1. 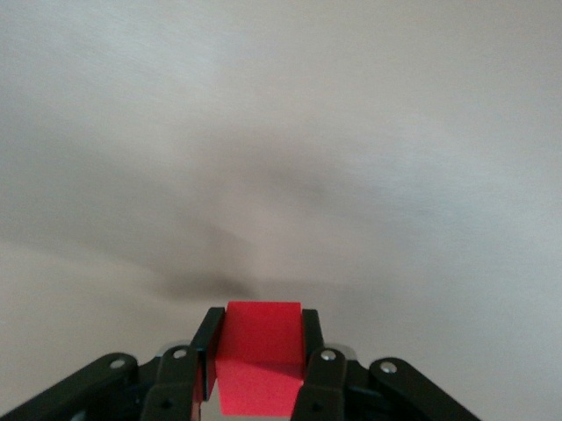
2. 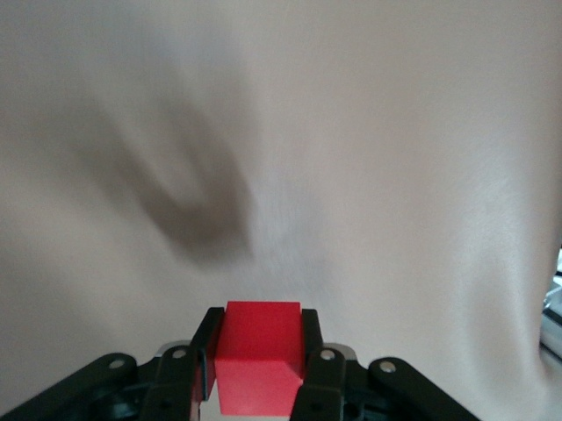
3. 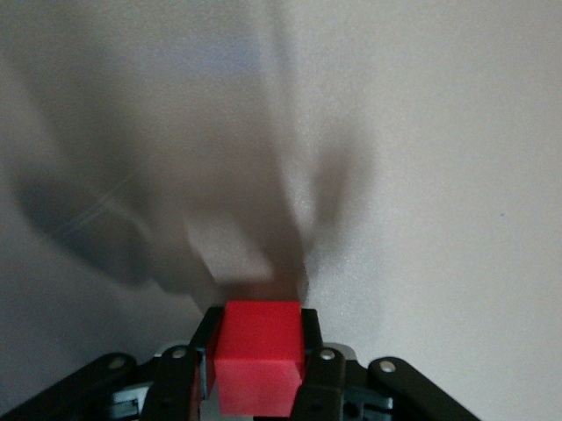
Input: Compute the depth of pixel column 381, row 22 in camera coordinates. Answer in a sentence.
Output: In this image, the depth of pixel column 381, row 22 is roughly 11 centimeters.
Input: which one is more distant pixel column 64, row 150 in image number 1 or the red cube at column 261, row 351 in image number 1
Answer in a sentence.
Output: Given pixel column 64, row 150 in image number 1 and the red cube at column 261, row 351 in image number 1, the farther one from the lens is pixel column 64, row 150 in image number 1.
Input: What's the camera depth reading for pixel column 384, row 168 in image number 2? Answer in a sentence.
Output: Relative to the camera, pixel column 384, row 168 in image number 2 sits at a depth of 21 centimeters.
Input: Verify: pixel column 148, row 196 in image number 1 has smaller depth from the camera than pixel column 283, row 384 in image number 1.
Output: no
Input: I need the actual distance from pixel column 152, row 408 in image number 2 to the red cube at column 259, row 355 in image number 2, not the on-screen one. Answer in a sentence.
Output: The segment joining pixel column 152, row 408 in image number 2 and the red cube at column 259, row 355 in image number 2 has a length of 5 centimeters.
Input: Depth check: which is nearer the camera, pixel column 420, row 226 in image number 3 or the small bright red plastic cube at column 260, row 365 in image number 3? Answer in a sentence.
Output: In the depth comparison of pixel column 420, row 226 in image number 3 and the small bright red plastic cube at column 260, row 365 in image number 3, the closer one is the small bright red plastic cube at column 260, row 365 in image number 3.
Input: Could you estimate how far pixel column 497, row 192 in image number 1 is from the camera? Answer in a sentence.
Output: The distance from the camera to pixel column 497, row 192 in image number 1 comes out to 20 centimeters.
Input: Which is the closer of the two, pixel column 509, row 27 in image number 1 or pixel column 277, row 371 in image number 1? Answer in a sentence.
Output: Looking at pixel column 509, row 27 in image number 1 and pixel column 277, row 371 in image number 1, what sits nearer the lens is pixel column 277, row 371 in image number 1.
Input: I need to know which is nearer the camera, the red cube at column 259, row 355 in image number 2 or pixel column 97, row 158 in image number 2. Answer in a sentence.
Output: Of the red cube at column 259, row 355 in image number 2 and pixel column 97, row 158 in image number 2, the lower depth value goes to the red cube at column 259, row 355 in image number 2.
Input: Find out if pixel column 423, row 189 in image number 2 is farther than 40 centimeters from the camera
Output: no
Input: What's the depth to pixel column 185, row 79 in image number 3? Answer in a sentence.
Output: Along the camera's viewing axis, pixel column 185, row 79 in image number 3 is 11 centimeters out.
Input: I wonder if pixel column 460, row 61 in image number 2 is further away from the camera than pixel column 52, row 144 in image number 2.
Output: yes
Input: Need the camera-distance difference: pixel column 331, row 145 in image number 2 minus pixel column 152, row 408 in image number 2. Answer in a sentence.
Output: From the viewpoint, pixel column 331, row 145 in image number 2 is farther than pixel column 152, row 408 in image number 2 by approximately 11 centimeters.
